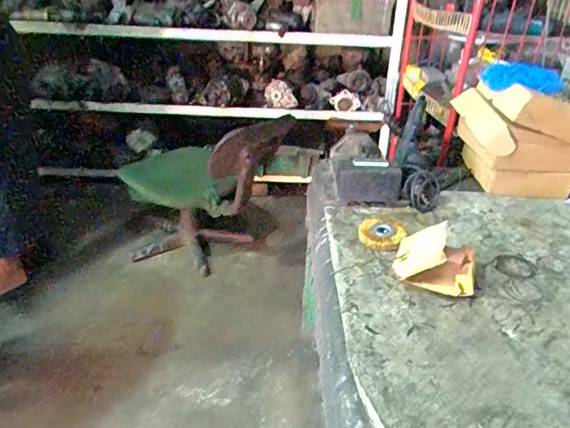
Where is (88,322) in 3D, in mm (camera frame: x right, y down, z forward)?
(-685, 381, 1612)

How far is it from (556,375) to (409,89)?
145.5 centimetres

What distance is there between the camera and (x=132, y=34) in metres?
1.759

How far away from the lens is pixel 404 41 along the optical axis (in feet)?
6.355

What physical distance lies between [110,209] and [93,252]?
0.206 metres

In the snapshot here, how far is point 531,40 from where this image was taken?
1.276 metres

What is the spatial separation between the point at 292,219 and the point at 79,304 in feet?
3.023

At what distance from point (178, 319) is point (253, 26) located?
126.8 centimetres

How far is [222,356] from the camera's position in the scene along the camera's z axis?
4.827 feet

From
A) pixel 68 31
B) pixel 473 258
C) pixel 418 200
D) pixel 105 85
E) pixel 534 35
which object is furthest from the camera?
pixel 105 85

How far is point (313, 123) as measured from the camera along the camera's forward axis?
2091 mm

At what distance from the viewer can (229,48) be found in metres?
2.080

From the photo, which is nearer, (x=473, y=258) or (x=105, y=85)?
(x=473, y=258)

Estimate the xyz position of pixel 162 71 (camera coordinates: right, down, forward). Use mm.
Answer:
(-543, -631, 2051)

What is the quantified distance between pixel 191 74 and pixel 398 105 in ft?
3.163

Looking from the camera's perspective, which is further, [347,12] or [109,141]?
[109,141]

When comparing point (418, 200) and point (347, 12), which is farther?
point (347, 12)

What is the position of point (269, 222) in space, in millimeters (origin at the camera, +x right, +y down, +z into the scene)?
(-68, 41, 2054)

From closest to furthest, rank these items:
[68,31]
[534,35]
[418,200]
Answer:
[418,200]
[534,35]
[68,31]

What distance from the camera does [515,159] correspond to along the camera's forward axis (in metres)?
1.106

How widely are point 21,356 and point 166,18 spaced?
151.5cm

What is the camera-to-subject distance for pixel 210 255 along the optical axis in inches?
75.78

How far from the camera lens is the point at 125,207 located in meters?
1.927
